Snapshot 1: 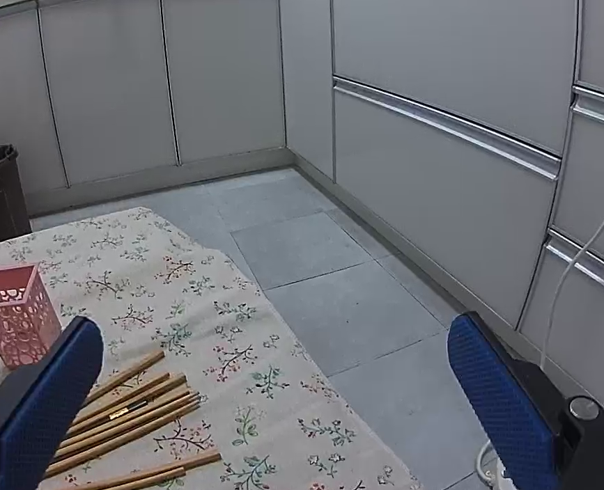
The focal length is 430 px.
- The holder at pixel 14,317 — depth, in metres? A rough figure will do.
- 0.38 m
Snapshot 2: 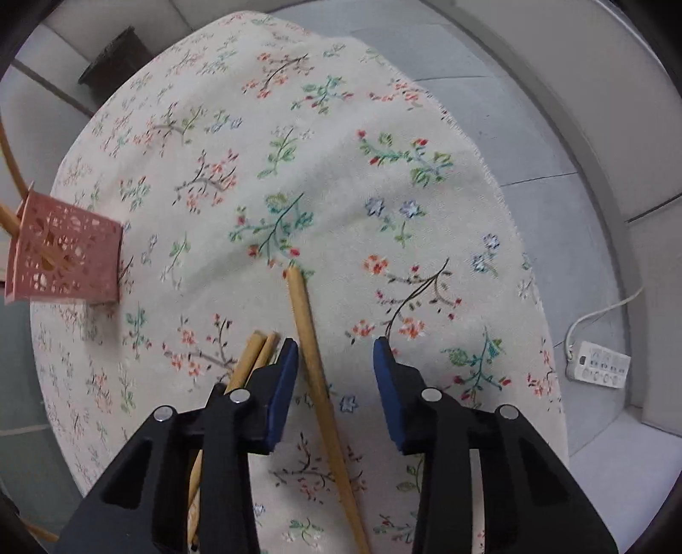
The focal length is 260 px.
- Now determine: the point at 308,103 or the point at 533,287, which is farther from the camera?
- the point at 308,103
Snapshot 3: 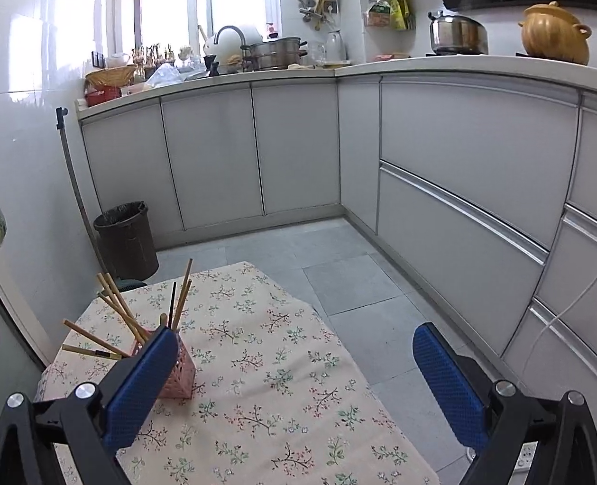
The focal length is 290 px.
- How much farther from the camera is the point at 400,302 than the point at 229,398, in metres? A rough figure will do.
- 0.56 m
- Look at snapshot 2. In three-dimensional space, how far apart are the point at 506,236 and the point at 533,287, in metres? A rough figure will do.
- 0.03 m
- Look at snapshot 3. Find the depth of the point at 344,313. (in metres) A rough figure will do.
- 0.95 m
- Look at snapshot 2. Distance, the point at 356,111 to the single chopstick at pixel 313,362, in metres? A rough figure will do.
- 0.15 m
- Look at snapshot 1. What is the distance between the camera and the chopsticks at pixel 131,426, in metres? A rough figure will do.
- 0.37 m
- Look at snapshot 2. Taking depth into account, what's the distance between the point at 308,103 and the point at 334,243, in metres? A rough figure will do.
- 0.11 m
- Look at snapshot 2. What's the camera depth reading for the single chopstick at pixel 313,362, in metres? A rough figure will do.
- 0.13 m
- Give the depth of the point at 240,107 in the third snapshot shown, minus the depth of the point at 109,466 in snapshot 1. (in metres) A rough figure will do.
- 0.86 m
